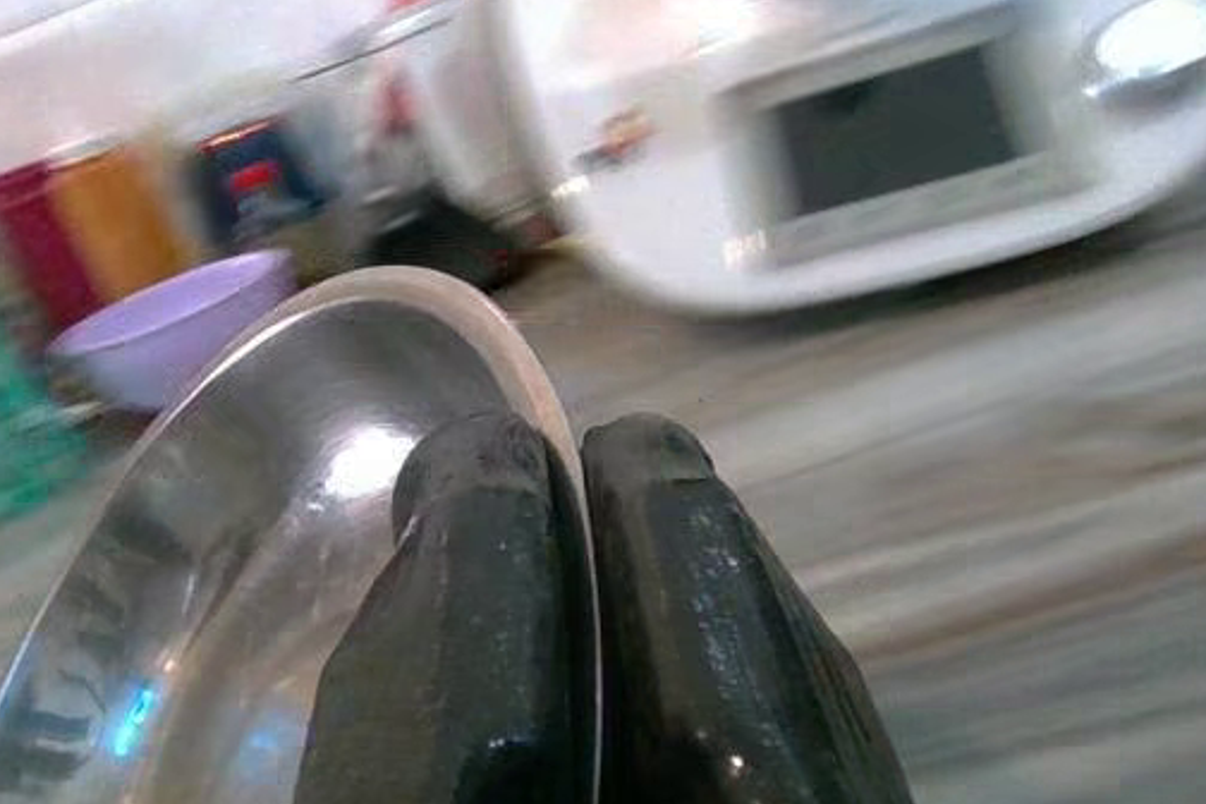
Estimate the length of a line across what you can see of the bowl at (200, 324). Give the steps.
Physical size: about 12.1 cm
Endpoints: (89, 380), (292, 278)
Apparent size = sqrt((292 - 89)^2 + (380 - 278)^2) = 227 px
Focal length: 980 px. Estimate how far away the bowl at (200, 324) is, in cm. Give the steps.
Depth = focal length * physical size / apparent size = 980 * 12.1 / 227 = 52.2 cm
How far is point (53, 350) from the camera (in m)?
0.54
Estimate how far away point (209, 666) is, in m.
0.19
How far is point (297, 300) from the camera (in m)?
0.17
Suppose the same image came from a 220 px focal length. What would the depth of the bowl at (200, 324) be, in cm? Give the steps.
Depth = focal length * physical size / apparent size = 220 * 12.1 / 227 = 11.7 cm
